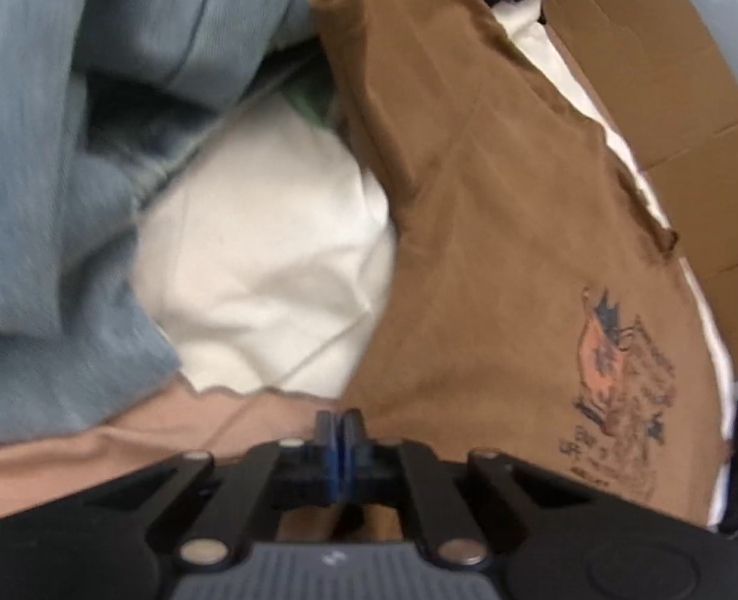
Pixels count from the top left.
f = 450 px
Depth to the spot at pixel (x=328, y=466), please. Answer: 101 mm
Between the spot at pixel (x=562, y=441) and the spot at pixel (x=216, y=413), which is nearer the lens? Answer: the spot at pixel (x=216, y=413)
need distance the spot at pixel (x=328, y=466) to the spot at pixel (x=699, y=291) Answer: 676 mm
